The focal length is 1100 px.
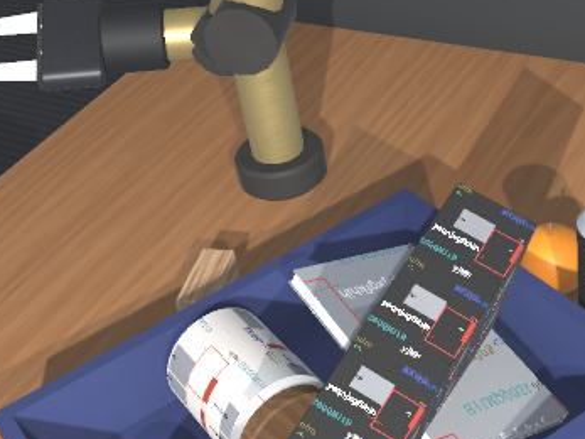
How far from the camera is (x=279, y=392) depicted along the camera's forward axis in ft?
2.596

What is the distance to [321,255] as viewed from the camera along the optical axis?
94.1 cm

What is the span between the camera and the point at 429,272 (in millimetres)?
691

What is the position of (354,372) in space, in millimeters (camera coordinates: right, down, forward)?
(37, 91, 659)

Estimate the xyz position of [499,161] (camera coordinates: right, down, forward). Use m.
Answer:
(0.209, -0.059, 1.115)

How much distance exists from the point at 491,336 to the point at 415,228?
141mm

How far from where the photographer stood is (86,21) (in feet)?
3.844

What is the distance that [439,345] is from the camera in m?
0.668

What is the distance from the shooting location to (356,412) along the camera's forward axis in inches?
25.48

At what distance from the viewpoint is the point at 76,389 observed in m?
0.859

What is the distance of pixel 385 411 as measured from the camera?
0.648m

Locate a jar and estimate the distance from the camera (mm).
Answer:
[241,387], 800 mm

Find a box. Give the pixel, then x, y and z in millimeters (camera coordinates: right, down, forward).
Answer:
[397, 375], at (62, 92, 659)
